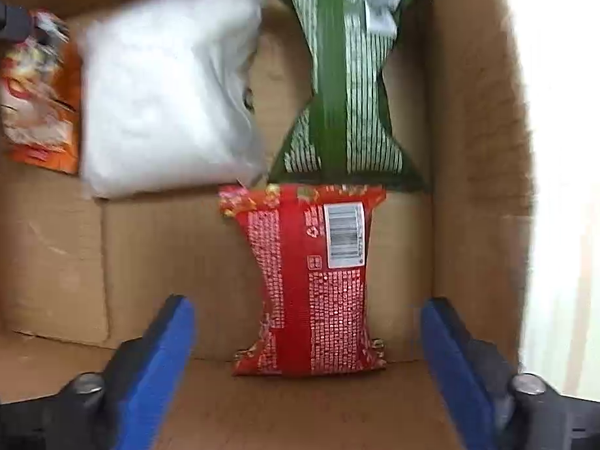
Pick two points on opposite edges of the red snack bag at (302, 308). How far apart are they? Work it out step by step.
Physical size ≈ 9.6 cm
Opposite edges: (302, 186), (302, 375)
Size in pixels = 375 − 186 = 189 px
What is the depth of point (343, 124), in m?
0.173
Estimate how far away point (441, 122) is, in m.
0.185
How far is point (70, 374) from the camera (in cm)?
18.0
